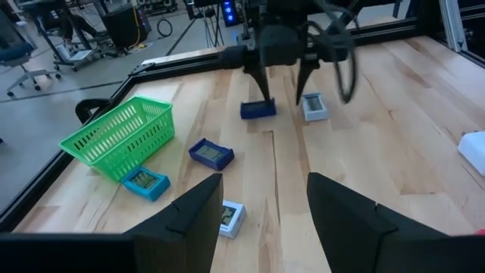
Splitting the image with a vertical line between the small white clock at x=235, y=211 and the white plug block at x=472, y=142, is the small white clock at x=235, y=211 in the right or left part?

left

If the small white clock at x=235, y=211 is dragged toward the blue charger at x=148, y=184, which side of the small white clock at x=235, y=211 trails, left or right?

right

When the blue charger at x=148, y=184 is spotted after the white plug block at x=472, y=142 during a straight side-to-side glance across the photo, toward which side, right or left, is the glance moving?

left

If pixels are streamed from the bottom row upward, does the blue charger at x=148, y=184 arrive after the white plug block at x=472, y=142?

no

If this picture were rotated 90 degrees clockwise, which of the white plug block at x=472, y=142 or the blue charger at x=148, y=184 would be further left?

the blue charger

